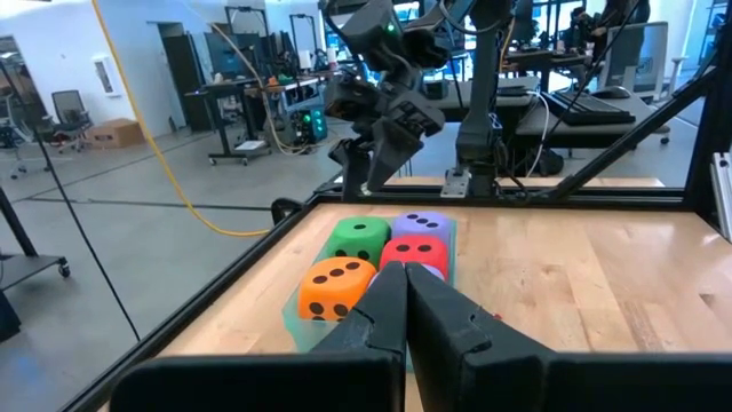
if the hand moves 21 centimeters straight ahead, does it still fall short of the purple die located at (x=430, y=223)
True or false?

true

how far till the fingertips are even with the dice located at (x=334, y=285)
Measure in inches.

10.2 inches along the approach axis.

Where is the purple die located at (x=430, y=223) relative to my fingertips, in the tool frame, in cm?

The gripper should go 7.5 centimeters right, 14.2 centimeters down and 39.1 centimeters forward.

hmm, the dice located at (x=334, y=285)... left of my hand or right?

The dice located at (x=334, y=285)? left.

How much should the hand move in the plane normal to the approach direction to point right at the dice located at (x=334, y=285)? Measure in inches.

To line the gripper up with the dice located at (x=334, y=285) in its own frame, it should move 1.9 inches left and 6.4 inches down.

